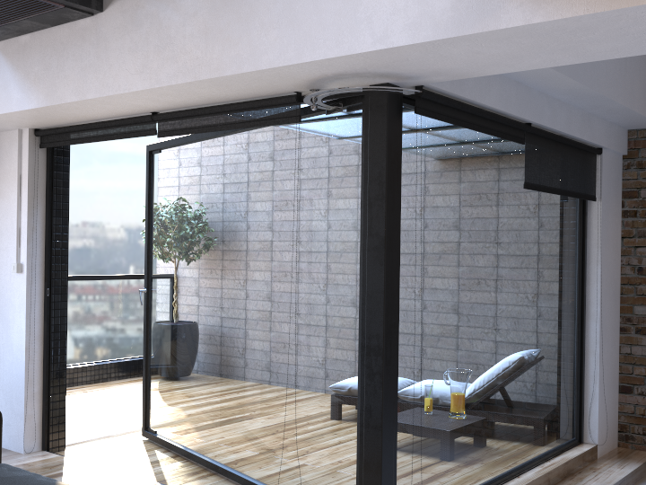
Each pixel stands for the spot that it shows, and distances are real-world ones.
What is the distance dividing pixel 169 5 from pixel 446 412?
239 cm

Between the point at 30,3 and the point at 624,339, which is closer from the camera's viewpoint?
the point at 30,3

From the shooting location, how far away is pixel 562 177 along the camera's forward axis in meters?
5.04

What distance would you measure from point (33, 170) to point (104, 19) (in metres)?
1.48

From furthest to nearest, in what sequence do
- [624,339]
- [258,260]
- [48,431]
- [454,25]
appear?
[624,339] → [48,431] → [258,260] → [454,25]

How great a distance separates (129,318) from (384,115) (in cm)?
545

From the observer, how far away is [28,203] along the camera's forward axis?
4971 millimetres

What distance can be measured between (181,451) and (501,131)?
2.79m

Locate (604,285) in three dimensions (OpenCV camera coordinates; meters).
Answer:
(1.97, 0.30, 5.62)

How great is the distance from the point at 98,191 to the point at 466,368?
40249 millimetres

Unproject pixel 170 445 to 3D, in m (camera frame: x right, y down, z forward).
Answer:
(-1.00, 1.33, 5.19)

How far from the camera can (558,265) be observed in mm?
5283

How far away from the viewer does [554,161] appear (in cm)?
494

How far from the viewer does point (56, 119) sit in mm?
4632

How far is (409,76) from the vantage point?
3.39 metres

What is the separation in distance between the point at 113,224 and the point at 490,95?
40.3m

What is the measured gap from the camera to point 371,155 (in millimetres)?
3555

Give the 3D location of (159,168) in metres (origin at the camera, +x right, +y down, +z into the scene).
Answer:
(-1.13, -0.51, 5.46)

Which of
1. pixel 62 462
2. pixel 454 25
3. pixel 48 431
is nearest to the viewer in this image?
pixel 454 25

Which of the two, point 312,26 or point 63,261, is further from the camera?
point 63,261

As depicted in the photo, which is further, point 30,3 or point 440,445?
point 440,445

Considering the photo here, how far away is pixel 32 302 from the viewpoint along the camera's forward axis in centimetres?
500

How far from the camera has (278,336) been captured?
421cm
